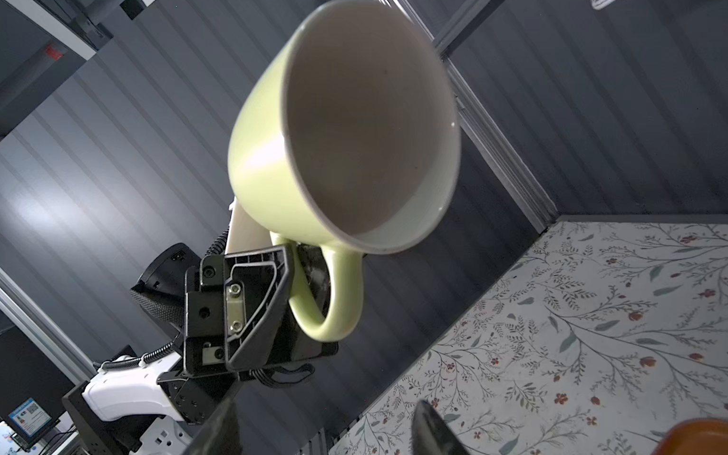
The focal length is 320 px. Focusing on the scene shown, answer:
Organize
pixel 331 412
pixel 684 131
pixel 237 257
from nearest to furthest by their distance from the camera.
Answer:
1. pixel 237 257
2. pixel 684 131
3. pixel 331 412

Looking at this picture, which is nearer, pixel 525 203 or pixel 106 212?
pixel 106 212

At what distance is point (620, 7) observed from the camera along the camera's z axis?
1.531ft

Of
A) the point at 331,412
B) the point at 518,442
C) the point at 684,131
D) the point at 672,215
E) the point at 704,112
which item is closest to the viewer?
the point at 518,442

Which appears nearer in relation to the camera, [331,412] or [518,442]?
[518,442]

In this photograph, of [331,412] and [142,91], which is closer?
[142,91]

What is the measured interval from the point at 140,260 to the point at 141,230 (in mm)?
64

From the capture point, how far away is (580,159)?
2.237 feet

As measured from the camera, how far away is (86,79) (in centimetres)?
61.3

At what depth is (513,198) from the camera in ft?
2.799

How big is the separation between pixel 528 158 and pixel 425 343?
18.71 inches

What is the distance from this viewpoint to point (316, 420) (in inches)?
29.89

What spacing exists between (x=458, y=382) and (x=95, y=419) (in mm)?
564

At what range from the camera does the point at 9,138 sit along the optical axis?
58.4cm

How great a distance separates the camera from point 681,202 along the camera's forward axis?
1.945 feet

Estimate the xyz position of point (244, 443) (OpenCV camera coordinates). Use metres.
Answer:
(-0.289, 0.485, 0.727)

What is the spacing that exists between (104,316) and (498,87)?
96.7 centimetres

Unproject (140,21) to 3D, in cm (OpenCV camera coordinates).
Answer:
(-47.7, -41.1, 63.2)

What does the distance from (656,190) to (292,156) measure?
2.397 ft

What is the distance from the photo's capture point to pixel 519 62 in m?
0.631

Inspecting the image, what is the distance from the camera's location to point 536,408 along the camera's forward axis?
18.47 inches

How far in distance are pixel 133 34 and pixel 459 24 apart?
0.665 m

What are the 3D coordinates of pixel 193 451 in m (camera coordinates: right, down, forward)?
(-0.039, 0.048, 0.067)
